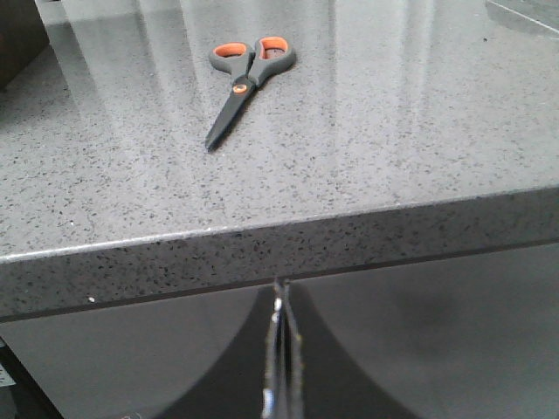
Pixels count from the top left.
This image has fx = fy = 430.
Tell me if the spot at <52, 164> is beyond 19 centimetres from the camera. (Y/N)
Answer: Y
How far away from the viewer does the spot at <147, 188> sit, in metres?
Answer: I'd estimate 0.249 metres.
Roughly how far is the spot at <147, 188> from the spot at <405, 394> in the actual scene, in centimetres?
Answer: Somewhere around 23.4 centimetres.
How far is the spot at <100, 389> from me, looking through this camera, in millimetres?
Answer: Looks like 289 millimetres.
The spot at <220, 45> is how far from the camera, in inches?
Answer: 17.9 inches, roughly.
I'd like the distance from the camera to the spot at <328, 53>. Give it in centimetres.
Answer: It's roughly 40.8 centimetres from the lens.
